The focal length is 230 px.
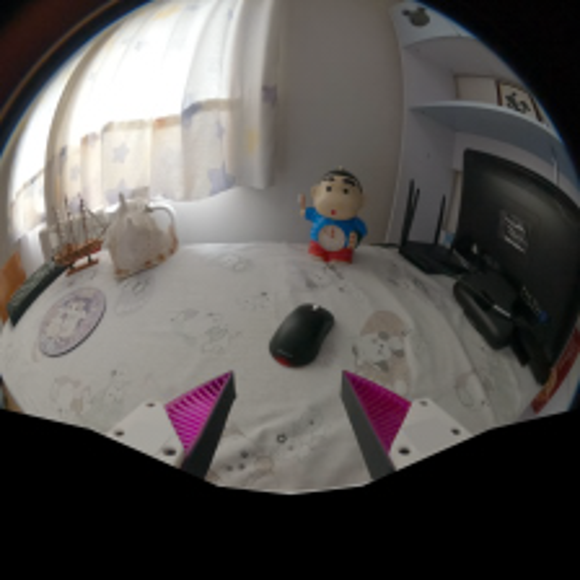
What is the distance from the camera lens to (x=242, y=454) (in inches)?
7.22

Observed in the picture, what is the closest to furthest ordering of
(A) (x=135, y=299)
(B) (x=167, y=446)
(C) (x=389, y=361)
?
(B) (x=167, y=446)
(C) (x=389, y=361)
(A) (x=135, y=299)

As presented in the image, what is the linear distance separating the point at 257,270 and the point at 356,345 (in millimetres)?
268

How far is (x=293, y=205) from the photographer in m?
0.80

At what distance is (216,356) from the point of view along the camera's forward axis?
0.29 metres

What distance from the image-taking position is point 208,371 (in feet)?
0.89

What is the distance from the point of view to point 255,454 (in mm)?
185

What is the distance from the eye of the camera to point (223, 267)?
493 millimetres

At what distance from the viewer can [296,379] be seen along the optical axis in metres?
0.27

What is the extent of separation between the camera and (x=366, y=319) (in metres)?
0.38

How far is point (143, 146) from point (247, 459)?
956mm

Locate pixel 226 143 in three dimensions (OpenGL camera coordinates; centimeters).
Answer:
(-20.7, 47.1, -60.2)

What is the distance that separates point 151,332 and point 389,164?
89.5 cm

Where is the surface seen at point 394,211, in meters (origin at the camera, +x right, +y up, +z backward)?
(0.408, 0.305, -0.781)

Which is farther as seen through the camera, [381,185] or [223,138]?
[381,185]

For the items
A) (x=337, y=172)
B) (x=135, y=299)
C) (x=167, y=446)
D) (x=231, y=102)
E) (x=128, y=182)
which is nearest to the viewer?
(x=167, y=446)

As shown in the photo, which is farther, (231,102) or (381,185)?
(381,185)

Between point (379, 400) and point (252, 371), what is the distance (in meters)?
0.20

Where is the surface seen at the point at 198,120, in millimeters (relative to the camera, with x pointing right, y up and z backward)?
(-268, 491, -476)

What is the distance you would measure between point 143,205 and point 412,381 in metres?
0.92

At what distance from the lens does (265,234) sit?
85.5 cm

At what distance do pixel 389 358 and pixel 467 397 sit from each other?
0.15 meters

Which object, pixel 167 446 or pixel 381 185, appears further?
pixel 381 185
